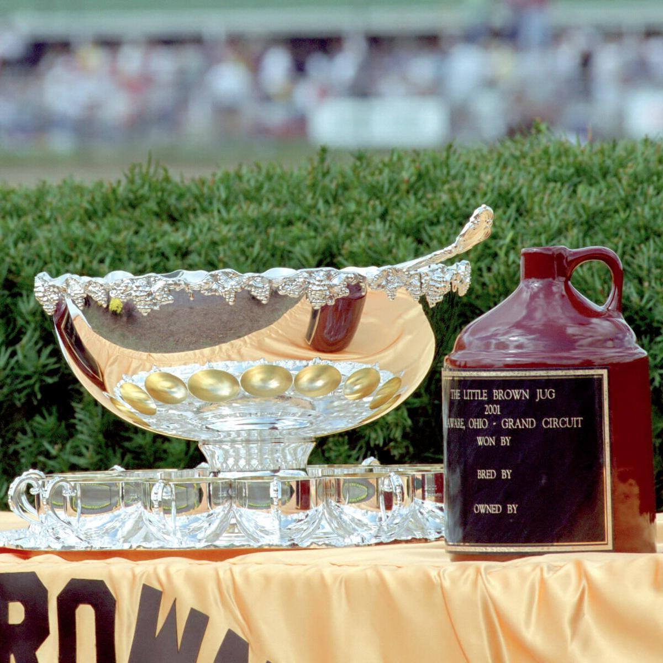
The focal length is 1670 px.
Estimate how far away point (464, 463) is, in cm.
147.2
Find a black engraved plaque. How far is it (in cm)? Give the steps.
Pixel: (527, 459)
Opposite edges: (517, 369), (535, 551)
Apparent size = √((535 − 517)² + (551 − 369)²) = 183 px
Physical size ≈ 15.8 cm
Depth = focal length × physical size / apparent size = 1670 × 15.8 / 183 = 144.2 cm
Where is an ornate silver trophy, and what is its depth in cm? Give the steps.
Pixel: (253, 361)
Opposite edges: (84, 384), (465, 288)
Apparent size = √((465 − 84)² + (384 − 288)²) = 393 px
Physical size ≈ 39.3 cm
Depth = focal length × physical size / apparent size = 1670 × 39.3 / 393 = 167.0 cm
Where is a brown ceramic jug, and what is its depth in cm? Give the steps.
Pixel: (548, 421)
Opposite edges: (543, 551), (559, 246)
Apparent size = √((559 − 543)² + (551 − 246)²) = 305 px
Physical size ≈ 26.6 cm
Depth = focal length × physical size / apparent size = 1670 × 26.6 / 305 = 145.6 cm
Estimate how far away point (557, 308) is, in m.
1.485
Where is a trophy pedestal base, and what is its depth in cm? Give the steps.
Pixel: (258, 454)
Opposite edges: (205, 456), (309, 453)
Apparent size = √((309 − 205)² + (456 − 453)²) = 104 px
Physical size ≈ 11.0 cm
Depth = focal length × physical size / apparent size = 1670 × 11.0 / 104 = 176.6 cm
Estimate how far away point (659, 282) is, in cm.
230.7
